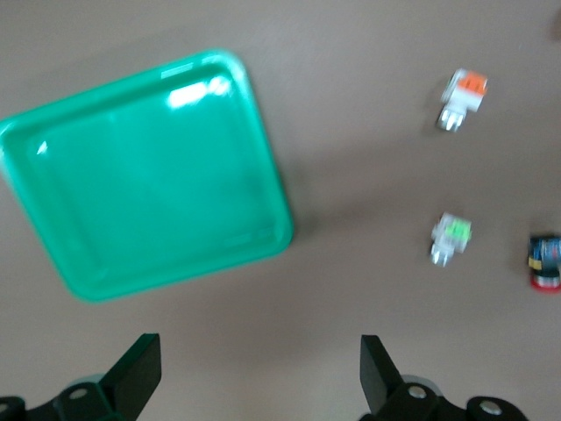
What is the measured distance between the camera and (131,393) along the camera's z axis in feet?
0.398

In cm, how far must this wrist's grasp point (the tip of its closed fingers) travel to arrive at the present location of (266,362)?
42.4

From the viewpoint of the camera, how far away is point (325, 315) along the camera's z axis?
0.520 m

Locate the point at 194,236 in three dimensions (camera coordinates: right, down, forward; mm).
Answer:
(-127, 31, 483)

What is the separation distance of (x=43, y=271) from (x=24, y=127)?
0.710 feet

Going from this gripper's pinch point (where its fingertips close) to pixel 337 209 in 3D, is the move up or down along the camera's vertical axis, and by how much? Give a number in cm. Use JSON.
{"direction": "up", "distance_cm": 6.9}

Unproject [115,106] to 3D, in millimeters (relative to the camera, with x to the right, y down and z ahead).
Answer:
(-214, -137, 429)

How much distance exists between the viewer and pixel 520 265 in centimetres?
49.0

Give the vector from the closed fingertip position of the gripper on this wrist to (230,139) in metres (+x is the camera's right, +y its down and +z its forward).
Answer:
(-0.059, -0.160, 0.278)

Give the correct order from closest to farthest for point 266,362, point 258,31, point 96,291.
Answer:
point 258,31, point 96,291, point 266,362

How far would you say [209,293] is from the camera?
51.2 centimetres

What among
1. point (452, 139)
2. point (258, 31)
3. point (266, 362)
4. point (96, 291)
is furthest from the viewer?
point (266, 362)

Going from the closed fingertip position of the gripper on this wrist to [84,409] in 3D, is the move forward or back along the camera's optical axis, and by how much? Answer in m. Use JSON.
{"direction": "back", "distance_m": 0.068}

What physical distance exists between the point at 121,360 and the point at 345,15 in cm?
41.9

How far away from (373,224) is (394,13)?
0.262 meters

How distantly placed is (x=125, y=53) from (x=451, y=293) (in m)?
0.554

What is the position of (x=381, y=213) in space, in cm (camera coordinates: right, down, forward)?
(13.6, -0.1, 47.0)

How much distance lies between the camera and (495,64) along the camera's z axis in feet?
1.349

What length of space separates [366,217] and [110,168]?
35.7 cm

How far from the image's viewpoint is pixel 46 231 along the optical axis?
1.493 ft

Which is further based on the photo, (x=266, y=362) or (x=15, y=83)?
(x=266, y=362)

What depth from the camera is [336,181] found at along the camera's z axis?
0.457 metres

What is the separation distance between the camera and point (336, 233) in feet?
1.573

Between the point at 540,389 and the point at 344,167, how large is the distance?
49.9 centimetres

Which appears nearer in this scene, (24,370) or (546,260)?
(546,260)

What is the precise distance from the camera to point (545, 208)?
46.4 cm

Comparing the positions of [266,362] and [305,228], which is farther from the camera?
[266,362]
